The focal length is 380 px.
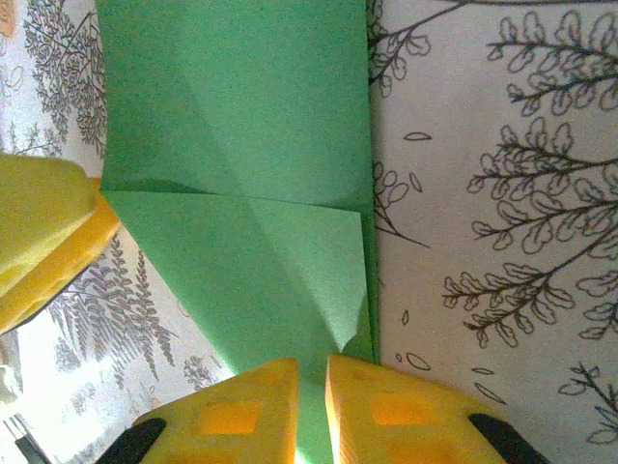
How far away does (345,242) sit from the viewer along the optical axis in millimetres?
79

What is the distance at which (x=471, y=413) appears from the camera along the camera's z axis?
64 mm

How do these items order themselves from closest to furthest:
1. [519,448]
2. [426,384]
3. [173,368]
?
[519,448]
[426,384]
[173,368]

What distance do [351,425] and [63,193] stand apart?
89 mm

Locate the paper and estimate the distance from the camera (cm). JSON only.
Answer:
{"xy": [241, 145], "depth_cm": 9.1}

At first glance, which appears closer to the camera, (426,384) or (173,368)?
(426,384)

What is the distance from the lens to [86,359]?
20.9 cm

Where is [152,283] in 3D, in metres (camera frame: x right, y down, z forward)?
(-0.059, 0.019, 0.140)

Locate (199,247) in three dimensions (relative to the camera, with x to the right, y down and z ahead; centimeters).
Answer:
(-3.3, 0.5, 11.0)

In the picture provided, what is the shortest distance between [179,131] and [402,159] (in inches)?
2.59

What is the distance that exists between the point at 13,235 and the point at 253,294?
0.057 m

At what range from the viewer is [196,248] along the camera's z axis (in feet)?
0.363

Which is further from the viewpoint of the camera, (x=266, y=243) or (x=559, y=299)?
(x=266, y=243)

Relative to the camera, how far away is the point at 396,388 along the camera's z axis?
0.238 feet

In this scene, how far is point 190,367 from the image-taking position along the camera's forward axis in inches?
5.41

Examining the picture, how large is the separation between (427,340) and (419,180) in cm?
3.2

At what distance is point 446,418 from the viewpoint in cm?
6.3

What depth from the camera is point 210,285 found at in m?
0.111
